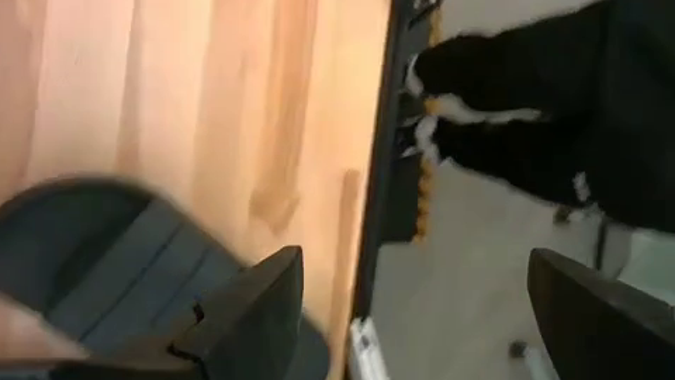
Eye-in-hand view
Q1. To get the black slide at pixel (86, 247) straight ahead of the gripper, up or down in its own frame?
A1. Down

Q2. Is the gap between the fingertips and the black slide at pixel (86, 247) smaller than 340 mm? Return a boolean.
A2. True

